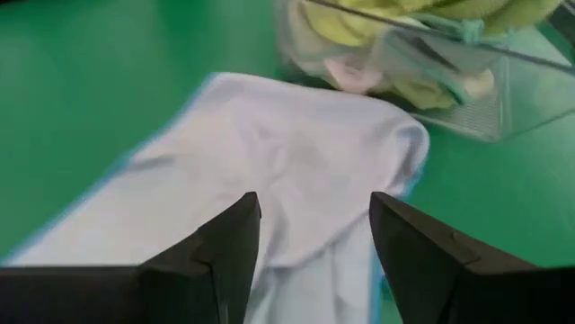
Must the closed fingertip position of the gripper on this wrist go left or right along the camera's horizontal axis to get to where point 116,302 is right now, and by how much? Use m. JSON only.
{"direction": "left", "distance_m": 0.031}

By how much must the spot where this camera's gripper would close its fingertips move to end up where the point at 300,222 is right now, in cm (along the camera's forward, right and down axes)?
(8.3, -0.1, 2.1)

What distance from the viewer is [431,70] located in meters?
0.210

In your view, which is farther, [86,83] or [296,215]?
[86,83]

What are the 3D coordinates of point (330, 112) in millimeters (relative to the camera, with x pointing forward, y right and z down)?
(236, 35, -41)

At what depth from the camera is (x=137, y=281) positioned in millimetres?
34

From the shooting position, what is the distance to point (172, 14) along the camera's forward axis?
0.296m

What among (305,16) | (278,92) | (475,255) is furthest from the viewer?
(278,92)

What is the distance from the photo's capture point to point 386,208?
91 mm

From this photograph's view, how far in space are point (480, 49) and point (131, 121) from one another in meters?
0.265

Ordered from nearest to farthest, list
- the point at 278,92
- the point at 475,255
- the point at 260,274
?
the point at 475,255, the point at 260,274, the point at 278,92

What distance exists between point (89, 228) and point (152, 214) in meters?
0.042

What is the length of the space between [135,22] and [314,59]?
19.1 centimetres

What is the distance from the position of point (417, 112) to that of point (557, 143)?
0.133 meters

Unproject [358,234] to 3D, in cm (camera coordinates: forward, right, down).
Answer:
(19.6, 4.9, 4.8)

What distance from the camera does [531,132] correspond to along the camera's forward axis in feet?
0.872

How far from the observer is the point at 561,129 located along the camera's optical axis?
269 mm

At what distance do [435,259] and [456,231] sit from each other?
11 mm

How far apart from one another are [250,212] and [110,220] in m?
0.163

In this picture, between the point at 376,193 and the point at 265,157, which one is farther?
the point at 265,157

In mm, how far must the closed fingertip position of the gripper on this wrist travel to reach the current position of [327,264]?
95

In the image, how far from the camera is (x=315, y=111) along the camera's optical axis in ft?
0.781

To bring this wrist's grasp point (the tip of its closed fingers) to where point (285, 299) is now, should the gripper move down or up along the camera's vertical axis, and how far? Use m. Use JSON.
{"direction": "down", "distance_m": 0.067}

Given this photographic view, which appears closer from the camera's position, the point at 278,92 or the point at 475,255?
the point at 475,255

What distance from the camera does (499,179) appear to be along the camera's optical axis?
246mm

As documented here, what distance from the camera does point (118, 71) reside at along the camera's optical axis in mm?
265

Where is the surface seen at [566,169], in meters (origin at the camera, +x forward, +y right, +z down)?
(0.254, 0.247, 0.006)
